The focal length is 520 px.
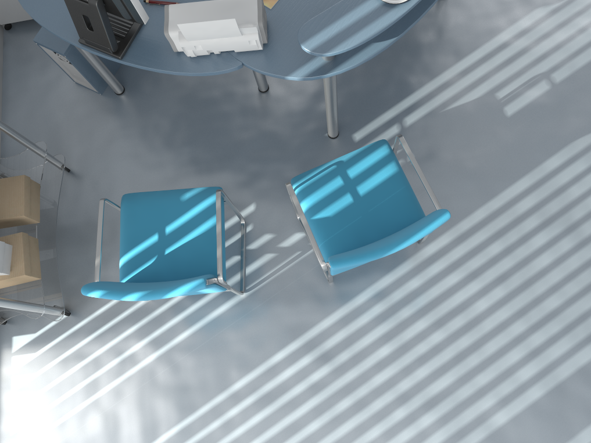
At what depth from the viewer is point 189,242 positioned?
230 centimetres

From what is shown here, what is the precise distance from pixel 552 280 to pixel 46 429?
258cm

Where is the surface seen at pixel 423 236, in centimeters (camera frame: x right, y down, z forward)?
(48, 5, 191)

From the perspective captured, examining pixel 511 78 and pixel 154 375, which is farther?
pixel 511 78

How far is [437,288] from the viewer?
2533mm

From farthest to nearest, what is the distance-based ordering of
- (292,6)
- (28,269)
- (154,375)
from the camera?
(154,375)
(28,269)
(292,6)

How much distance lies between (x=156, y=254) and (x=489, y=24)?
86.0 inches

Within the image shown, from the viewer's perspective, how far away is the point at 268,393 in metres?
2.48

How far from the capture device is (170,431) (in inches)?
97.7

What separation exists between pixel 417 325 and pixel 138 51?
177 cm

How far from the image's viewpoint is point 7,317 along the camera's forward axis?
2.58 meters

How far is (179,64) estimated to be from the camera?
212cm

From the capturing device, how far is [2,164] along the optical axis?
103 inches

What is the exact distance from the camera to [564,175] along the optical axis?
261 centimetres

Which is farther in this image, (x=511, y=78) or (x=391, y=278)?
(x=511, y=78)

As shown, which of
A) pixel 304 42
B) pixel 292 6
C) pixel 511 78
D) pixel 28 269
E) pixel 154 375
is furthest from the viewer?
pixel 511 78

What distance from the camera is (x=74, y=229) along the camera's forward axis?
2797 mm

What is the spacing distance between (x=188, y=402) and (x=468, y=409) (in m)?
1.33

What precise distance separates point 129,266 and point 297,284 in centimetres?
82

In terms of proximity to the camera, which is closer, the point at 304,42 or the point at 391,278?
the point at 304,42

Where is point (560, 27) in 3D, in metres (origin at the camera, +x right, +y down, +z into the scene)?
(1.45, -1.06, 2.82)

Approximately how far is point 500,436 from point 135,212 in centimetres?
195

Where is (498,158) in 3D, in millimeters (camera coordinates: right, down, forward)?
(1051, -325, 2669)
